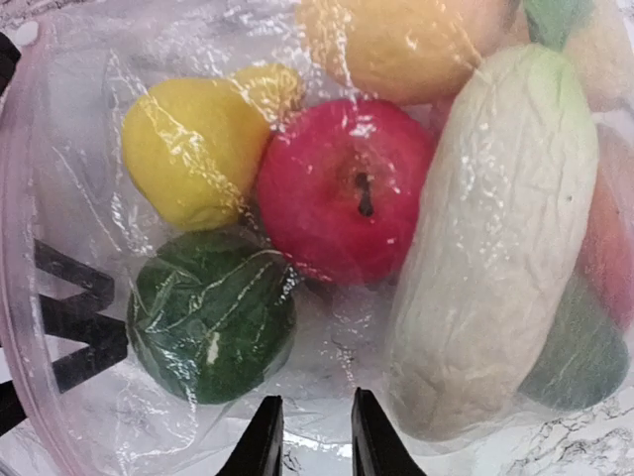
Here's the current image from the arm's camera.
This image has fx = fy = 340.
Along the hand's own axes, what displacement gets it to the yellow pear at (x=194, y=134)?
41 mm left; 70 mm up; 51 mm forward
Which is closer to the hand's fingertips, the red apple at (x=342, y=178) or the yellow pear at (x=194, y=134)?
red apple
